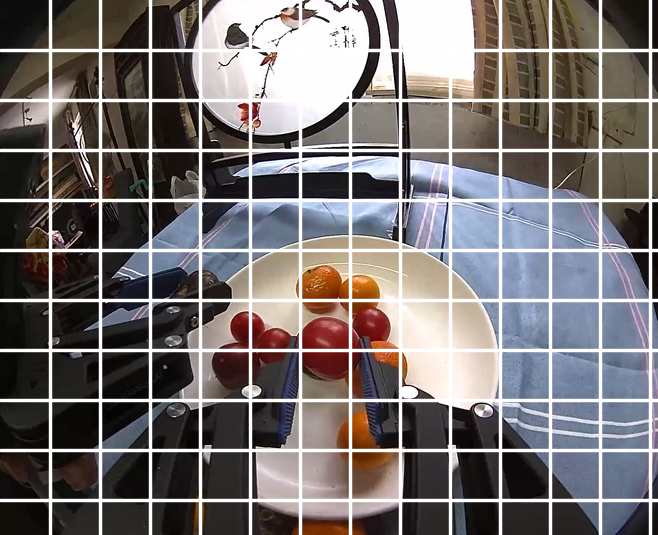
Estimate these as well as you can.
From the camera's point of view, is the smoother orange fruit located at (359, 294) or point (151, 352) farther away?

The smoother orange fruit located at (359, 294)

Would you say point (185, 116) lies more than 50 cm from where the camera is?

Yep

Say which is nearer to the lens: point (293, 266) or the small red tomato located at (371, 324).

The small red tomato located at (371, 324)

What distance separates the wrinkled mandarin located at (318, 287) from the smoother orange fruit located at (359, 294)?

3.6 cm

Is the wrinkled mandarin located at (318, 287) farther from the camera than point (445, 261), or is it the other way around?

Point (445, 261)

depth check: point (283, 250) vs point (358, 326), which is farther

Point (283, 250)

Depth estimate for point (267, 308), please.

24.8 cm

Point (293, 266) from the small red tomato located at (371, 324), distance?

11.9 cm

